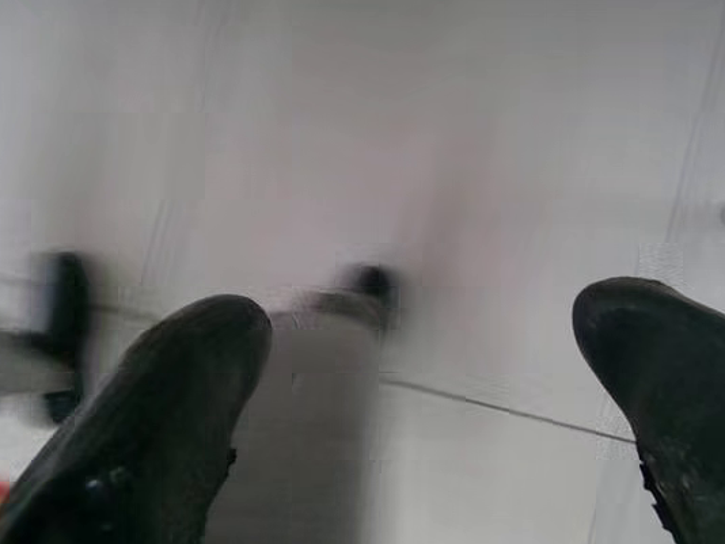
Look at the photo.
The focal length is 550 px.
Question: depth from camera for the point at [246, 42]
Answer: approx. 62 centimeters

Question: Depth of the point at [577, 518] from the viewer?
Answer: approx. 59 centimeters

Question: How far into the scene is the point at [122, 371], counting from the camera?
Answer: approx. 7 centimeters

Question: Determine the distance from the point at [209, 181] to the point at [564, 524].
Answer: approx. 54 centimeters

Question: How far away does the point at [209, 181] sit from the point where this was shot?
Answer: approx. 62 centimeters

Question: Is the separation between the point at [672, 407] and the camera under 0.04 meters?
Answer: no

